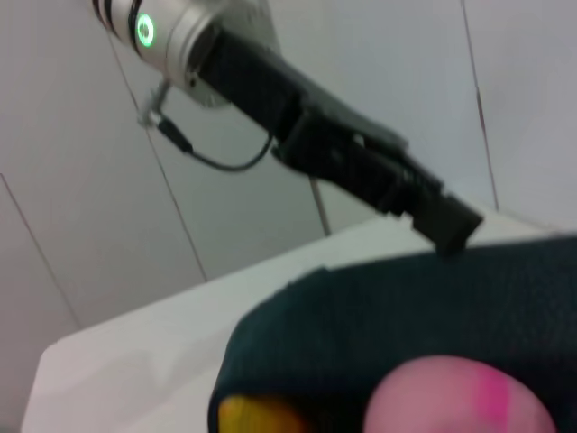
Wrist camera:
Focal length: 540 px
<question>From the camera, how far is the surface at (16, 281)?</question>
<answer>The depth is 1440 millimetres.</answer>
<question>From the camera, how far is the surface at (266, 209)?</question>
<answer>The depth is 1504 millimetres.</answer>
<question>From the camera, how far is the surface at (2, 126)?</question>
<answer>The depth is 1291 millimetres.</answer>
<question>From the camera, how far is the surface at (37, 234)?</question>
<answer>The depth is 1404 millimetres.</answer>
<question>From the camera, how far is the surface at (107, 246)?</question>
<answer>The depth is 1453 millimetres.</answer>
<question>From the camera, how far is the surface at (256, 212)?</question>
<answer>The depth is 1500 millimetres.</answer>
